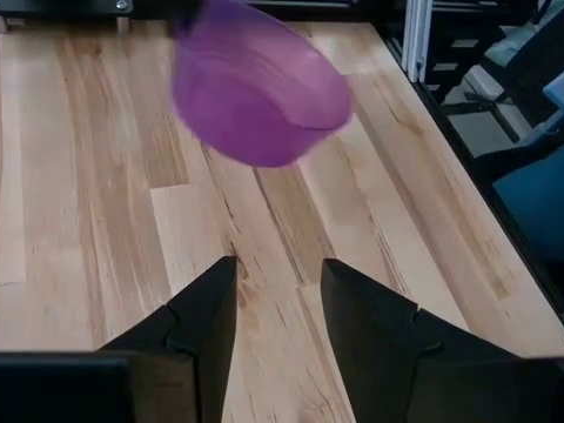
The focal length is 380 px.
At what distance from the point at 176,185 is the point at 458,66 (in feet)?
1.77

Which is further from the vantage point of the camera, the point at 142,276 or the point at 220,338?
the point at 142,276

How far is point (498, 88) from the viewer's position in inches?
92.44

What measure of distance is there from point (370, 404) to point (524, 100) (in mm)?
2645

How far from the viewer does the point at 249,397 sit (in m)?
0.24

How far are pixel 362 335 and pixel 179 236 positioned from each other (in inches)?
8.62

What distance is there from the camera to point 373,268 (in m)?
0.32

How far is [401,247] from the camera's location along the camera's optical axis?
335 mm

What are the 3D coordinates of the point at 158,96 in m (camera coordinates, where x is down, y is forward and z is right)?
(-0.105, 0.342, -0.114)

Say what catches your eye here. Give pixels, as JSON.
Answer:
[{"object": "rounded purple shell", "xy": [259, 85]}]

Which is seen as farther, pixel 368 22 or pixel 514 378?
pixel 368 22

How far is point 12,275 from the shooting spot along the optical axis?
0.758ft

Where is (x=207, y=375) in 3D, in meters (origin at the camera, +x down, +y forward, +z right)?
(0.027, 0.062, -0.012)

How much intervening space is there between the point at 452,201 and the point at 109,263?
315 mm

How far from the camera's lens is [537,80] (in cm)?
217.7

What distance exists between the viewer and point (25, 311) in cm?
22.3

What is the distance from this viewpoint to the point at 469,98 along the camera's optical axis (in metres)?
2.21

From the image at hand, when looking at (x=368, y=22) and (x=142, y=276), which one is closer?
(x=142, y=276)
